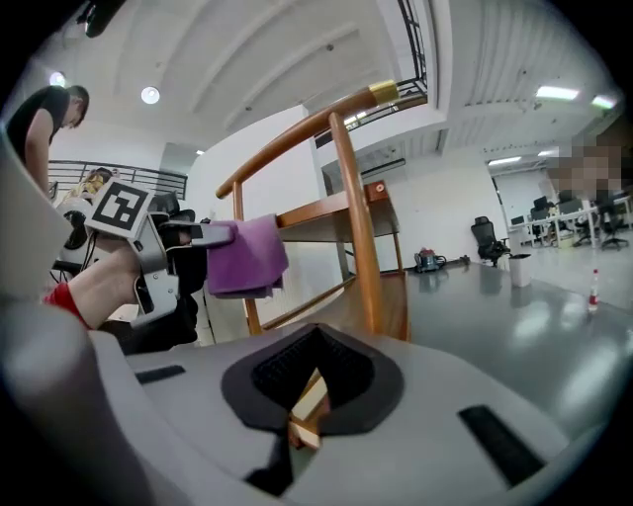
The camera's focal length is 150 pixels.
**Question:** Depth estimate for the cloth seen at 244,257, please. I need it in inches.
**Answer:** 8.4 in.

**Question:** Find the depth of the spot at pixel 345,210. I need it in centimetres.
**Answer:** 16.6 cm.

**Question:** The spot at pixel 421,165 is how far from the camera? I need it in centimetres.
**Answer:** 253.4 cm.

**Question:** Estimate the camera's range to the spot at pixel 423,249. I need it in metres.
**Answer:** 2.552 m.

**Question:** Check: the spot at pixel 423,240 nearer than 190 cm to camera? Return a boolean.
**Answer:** False

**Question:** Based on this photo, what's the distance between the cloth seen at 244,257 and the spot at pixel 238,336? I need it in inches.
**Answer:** 39.6 in.

